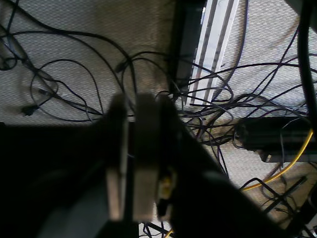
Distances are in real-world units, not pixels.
[INFO] distance from the point at column 257, row 131 to the point at column 48, row 61: 24.0in.
[INFO] distance from camera to the point at column 288, row 100: 33.7in.
[INFO] the point at column 288, row 100 distance from the point at column 82, row 182: 34.4in.
[INFO] the point at column 82, row 182 camera distance: 2.8in.
[INFO] estimated 3D distance, the point at column 218, row 103 to the point at column 271, row 63: 6.5in.
[INFO] depth reading for the point at column 48, row 61: 27.0in.
[INFO] estimated depth of the point at column 261, row 8: 26.7in.
